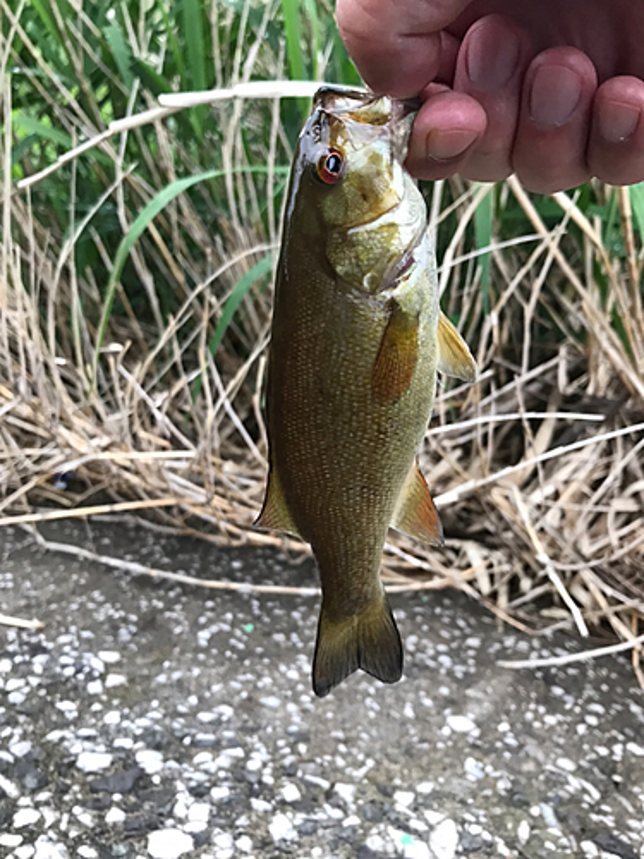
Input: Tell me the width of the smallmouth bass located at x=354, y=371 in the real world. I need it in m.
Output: 0.057 m
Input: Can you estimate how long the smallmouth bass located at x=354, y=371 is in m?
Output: 0.170 m
